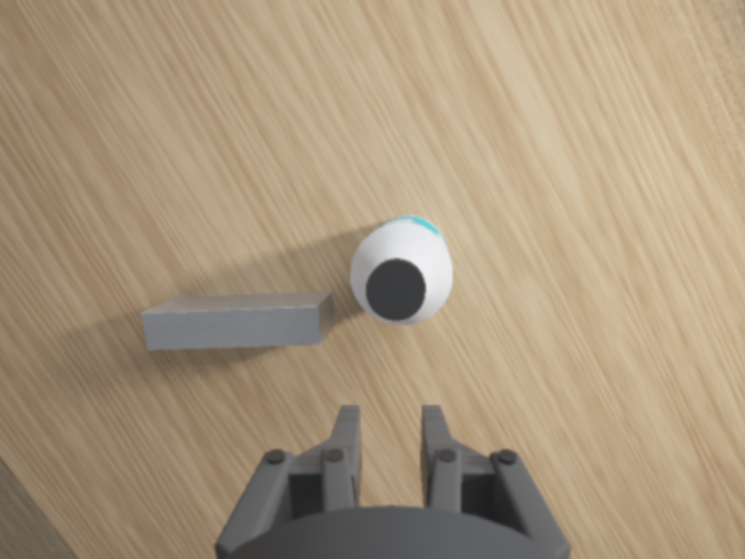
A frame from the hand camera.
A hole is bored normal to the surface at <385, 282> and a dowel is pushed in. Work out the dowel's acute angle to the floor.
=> Approximately 90°
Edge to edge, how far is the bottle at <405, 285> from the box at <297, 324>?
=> Approximately 1.5 inches
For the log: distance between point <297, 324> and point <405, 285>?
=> Approximately 5.4 inches
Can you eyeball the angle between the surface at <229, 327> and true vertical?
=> Approximately 90°
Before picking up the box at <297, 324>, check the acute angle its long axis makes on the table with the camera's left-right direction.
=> Approximately 4°
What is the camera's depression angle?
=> Approximately 79°
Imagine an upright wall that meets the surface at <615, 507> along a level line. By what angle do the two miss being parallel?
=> Approximately 90°
